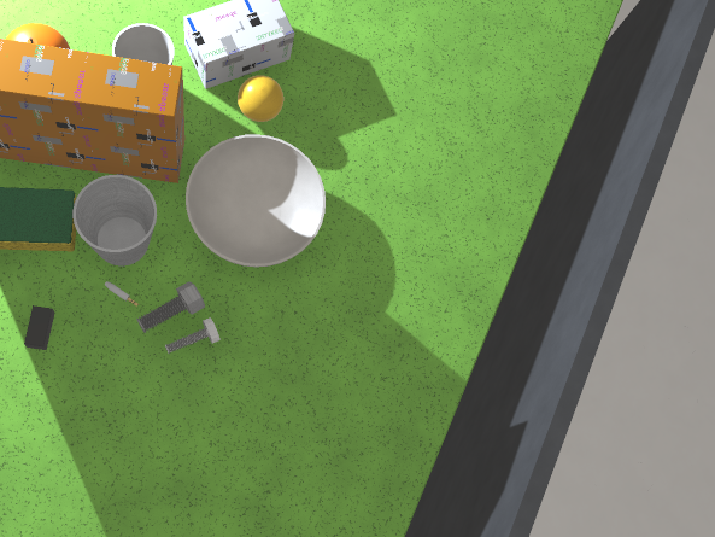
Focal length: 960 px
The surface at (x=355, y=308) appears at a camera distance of 116.3 cm.
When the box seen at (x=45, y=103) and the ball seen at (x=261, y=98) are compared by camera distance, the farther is the ball.
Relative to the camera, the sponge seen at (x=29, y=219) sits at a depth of 109.1 cm.
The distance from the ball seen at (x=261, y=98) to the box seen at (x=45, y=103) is 27.2 cm.
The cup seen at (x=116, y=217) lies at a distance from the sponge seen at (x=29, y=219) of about 10.0 cm.
